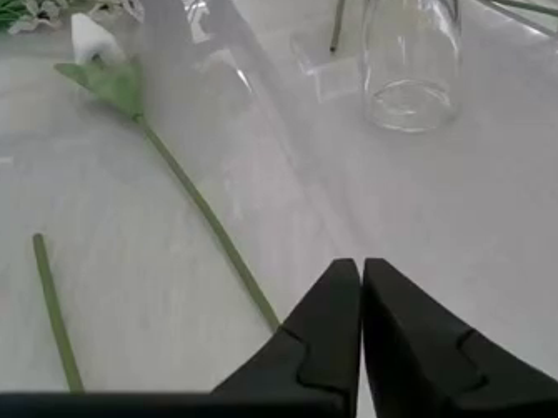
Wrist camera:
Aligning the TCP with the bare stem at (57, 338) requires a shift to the left.
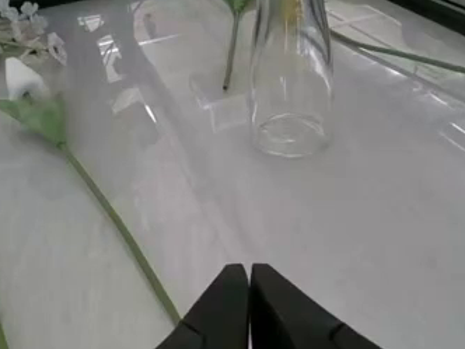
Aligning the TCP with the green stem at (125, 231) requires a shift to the left.
